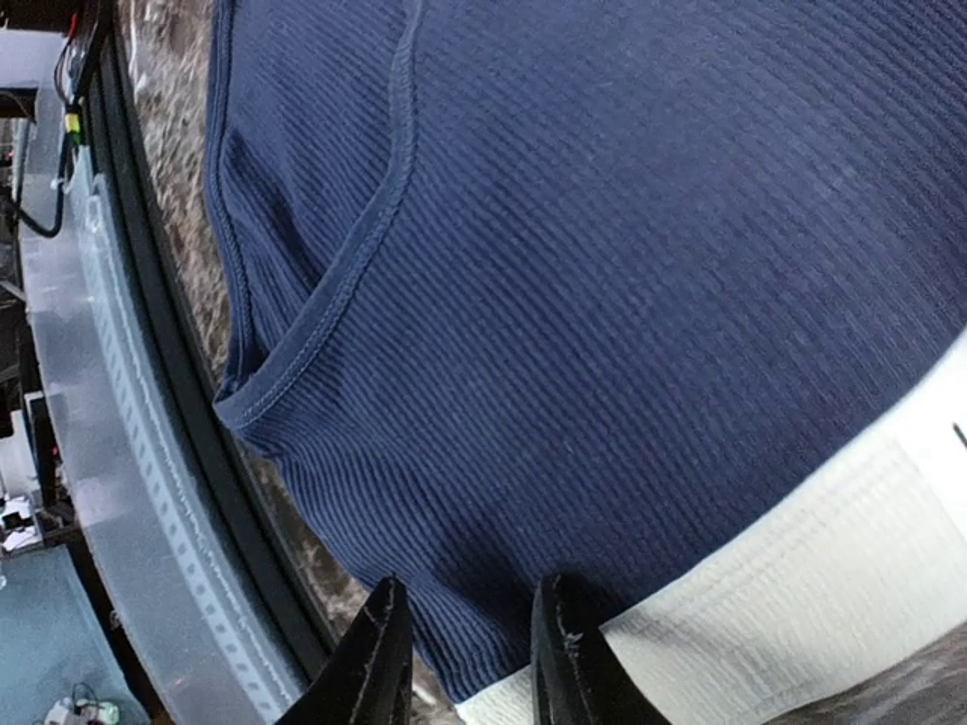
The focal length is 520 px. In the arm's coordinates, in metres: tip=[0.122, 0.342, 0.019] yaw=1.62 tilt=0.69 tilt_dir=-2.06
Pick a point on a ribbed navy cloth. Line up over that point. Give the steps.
Ribbed navy cloth: pixel (585, 268)
Spot straight below the gripper: (486, 612)
Gap right in the picture: about 0.019 m
Gap up in the picture: about 0.067 m
Picture right, in the arm's axes = (cos(yaw), sin(yaw)) = (cos(1.62), sin(1.62)) = (-0.049, 0.999)
Picture up, in the arm's axes = (-sin(yaw), cos(yaw)) = (-0.999, -0.049)
Move = gap right * picture right + gap up * picture up = 0.019 * (-0.049, 0.999) + 0.067 * (-0.999, -0.049) = (-0.068, 0.016) m
Goal = tip + move = (0.122, 0.342) + (-0.068, 0.016) = (0.054, 0.358) m
Distance to move = sqrt((-0.068)^2 + 0.016^2) = 0.070 m
Lined up already (within 0.02 m)? 0.070 >= 0.02, so no
